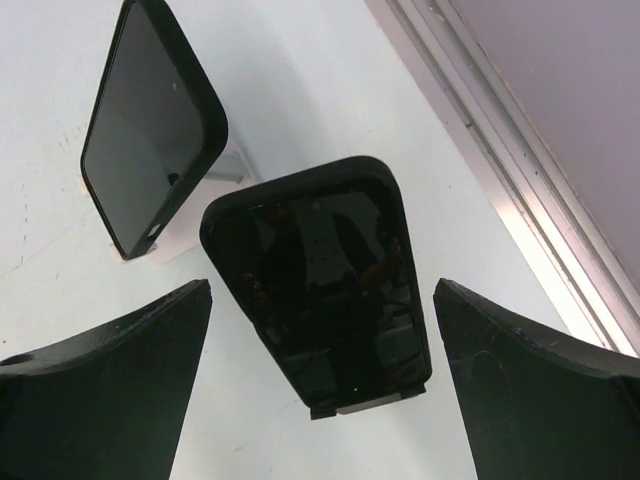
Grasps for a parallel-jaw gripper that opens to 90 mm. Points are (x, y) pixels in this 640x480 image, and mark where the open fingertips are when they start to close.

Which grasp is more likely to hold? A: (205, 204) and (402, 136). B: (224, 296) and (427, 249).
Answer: B

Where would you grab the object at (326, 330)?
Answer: [[250, 337], [433, 288]]

